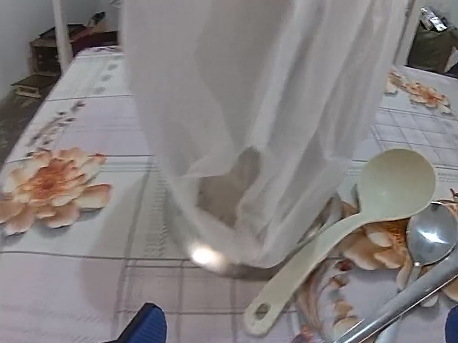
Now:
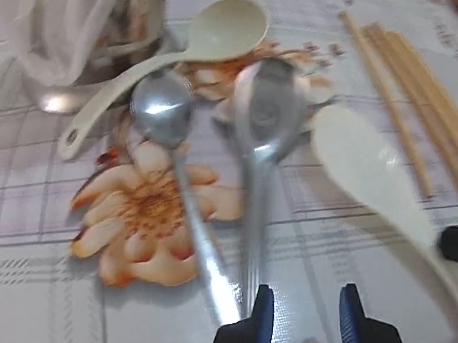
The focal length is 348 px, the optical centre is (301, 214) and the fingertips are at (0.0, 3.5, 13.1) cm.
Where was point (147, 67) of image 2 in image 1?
[335, 236]
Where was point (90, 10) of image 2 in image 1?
[303, 190]
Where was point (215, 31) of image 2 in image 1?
[384, 185]
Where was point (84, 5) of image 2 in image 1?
[295, 182]
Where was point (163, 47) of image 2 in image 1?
[334, 205]
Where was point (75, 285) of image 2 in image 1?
out of view
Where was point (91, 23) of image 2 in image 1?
[301, 204]
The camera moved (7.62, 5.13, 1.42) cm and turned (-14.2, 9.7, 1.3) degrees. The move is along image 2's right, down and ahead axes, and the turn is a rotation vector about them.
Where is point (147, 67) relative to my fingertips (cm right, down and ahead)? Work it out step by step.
In image 1: (335, 236)
Lens distortion: too large to triangulate
Estimated depth ~ 17.8 cm
Right of the camera ~ -9.1 cm
Down from the camera ~ -8.7 cm
From the fingertips = (right, down, depth) - fingertips = (-9.1, -8.7, 17.8) - (0.0, 3.5, 13.1) = (-9.1, -12.2, 4.7) cm
Between the fingers? no
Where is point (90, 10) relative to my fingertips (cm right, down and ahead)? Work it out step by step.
In image 1: (303, 190)
Lens distortion: too large to triangulate
Estimated depth ~ 11.7 cm
Right of the camera ~ -9.7 cm
Down from the camera ~ -9.4 cm
From the fingertips = (right, down, depth) - fingertips = (-9.7, -9.4, 11.7) - (0.0, 3.5, 13.1) = (-9.7, -12.9, -1.4) cm
Between the fingers? no
